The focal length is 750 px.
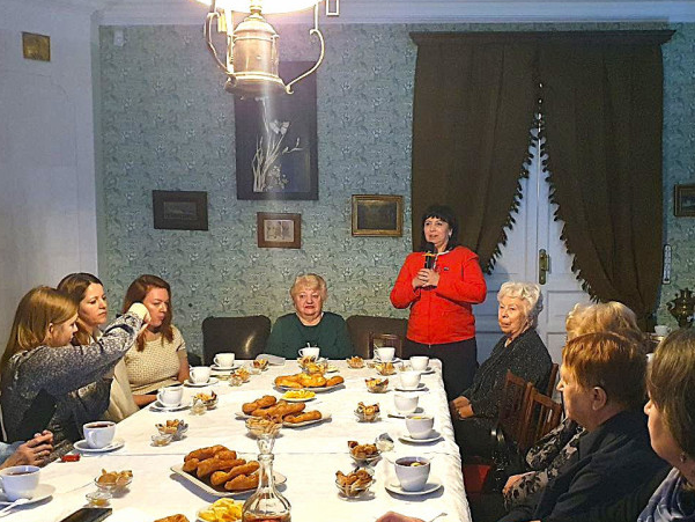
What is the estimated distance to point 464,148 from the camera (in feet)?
16.8

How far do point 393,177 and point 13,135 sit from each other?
8.08 ft

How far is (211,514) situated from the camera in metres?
1.57

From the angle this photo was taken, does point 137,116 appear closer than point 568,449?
No

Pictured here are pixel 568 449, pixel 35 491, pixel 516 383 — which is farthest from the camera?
pixel 516 383

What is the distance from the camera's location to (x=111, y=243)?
212 inches

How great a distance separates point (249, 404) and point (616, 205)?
11.1 ft

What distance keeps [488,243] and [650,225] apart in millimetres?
1113

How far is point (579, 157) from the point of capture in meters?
5.05

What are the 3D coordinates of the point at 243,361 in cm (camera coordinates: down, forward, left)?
(51, 382, 53)

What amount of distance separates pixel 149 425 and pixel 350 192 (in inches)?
118

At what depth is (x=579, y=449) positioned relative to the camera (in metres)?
1.82

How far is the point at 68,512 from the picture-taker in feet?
5.57

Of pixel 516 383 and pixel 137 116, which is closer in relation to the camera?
pixel 516 383

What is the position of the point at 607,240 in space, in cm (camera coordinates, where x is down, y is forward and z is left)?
(-14, 505, -178)

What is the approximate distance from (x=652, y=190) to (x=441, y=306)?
70.5 inches

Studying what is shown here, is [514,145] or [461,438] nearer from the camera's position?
[461,438]

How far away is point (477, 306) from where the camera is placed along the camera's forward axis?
5.15 meters

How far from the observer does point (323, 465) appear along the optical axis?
2.03 meters

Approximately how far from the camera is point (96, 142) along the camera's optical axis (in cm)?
523

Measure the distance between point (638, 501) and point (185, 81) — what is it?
14.8 feet

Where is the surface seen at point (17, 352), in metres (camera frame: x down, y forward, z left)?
(0.33, 2.71, 1.18)

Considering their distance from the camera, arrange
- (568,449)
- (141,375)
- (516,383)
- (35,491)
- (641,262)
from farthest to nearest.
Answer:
(641,262), (141,375), (516,383), (568,449), (35,491)
